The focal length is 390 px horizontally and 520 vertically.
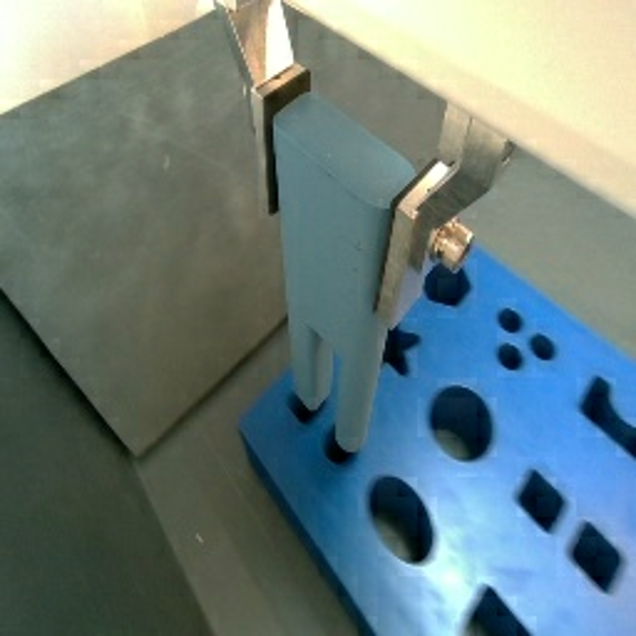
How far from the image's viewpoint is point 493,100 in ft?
0.219

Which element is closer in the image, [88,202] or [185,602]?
[185,602]

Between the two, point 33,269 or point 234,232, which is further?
point 234,232

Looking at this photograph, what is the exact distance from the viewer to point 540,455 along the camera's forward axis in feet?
0.804

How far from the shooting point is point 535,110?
63 millimetres

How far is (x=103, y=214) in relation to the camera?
282 millimetres

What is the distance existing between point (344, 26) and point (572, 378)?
26.9 centimetres

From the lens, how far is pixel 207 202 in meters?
0.322

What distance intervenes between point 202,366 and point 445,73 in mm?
289

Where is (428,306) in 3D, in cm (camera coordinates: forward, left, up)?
(30.7, -9.3, 0.8)

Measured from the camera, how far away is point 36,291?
0.263 m

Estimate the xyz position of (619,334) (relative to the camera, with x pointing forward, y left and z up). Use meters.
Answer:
(0.343, -0.276, -0.009)

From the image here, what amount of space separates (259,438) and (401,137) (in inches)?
11.87

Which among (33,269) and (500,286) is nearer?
(33,269)

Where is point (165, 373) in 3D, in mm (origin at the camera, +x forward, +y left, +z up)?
(312, 117, -32)

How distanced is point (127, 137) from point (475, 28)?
286 millimetres

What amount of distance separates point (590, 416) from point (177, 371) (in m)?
0.316

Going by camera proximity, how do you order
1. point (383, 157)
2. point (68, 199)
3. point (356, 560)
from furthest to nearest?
point (68, 199)
point (356, 560)
point (383, 157)

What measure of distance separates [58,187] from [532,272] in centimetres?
41.5

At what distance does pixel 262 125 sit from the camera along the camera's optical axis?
5.14 inches

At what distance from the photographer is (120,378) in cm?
29.4

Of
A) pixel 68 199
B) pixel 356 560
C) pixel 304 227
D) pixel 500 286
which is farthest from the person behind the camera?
pixel 500 286

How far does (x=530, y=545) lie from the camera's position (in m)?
0.221
